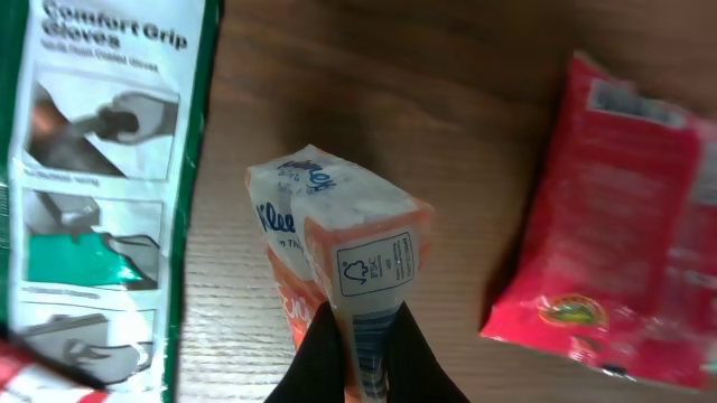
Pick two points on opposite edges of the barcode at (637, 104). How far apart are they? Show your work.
Real size ~ 4.4 cm
Edges: (591, 94), (678, 113)
Size in pixels = sqrt((678 - 591)**2 + (113 - 94)**2) = 89 px
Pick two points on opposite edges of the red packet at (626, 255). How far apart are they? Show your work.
Real size ~ 14.1 cm
Edges: (590, 365), (676, 107)
Size in pixels = sqrt((676 - 590)**2 + (365 - 107)**2) = 272 px
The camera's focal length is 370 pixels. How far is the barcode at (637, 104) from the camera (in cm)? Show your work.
Distance from the camera = focal length * real size / size in pixels = 370 * 4.4 / 89 = 18.3 cm
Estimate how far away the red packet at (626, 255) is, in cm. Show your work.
Distance from the camera = focal length * real size / size in pixels = 370 * 14.1 / 272 = 19.2 cm
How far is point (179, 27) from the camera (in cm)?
15.1
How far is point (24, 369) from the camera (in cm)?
14.2
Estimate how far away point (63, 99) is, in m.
0.138
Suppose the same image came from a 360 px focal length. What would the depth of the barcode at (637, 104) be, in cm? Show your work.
Distance from the camera = focal length * real size / size in pixels = 360 * 4.4 / 89 = 17.8 cm
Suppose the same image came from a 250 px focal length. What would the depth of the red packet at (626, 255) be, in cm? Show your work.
Distance from the camera = focal length * real size / size in pixels = 250 * 14.1 / 272 = 13.0 cm
